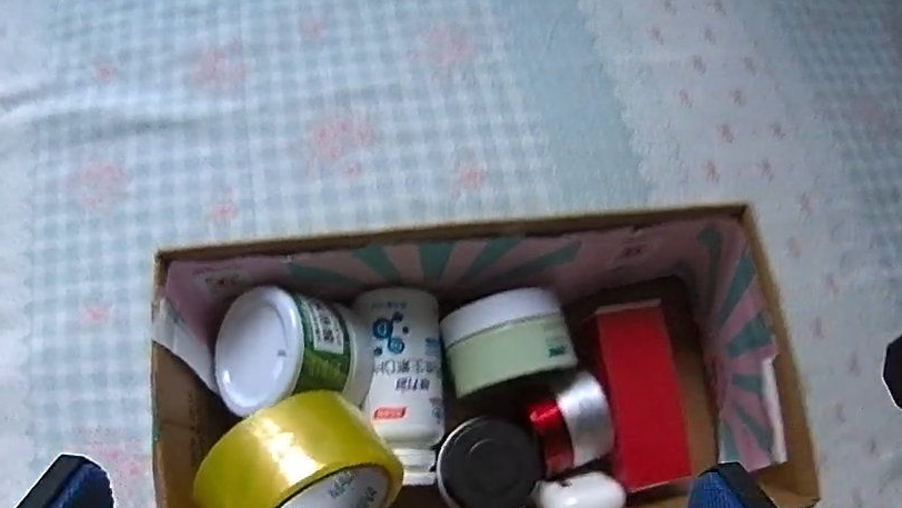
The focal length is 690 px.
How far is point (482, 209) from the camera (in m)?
0.46
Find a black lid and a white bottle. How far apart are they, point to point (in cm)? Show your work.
Black lid: pixel (489, 468), depth ≈ 36.3 cm
White bottle: pixel (402, 368), depth ≈ 38.0 cm
Gap across the image ≈ 7.2 cm
Depth gap = 38.0 − 36.3 = 1.7 cm
Distance = √(gap across the image² + depth gap²) = √(7.2² + 1.7²) = 7.4 cm
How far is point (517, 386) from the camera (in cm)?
38.4
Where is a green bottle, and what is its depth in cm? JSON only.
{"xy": [292, 346], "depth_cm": 34.9}
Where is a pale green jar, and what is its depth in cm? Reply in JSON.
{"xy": [505, 336], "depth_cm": 36.8}
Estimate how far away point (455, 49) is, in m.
0.50
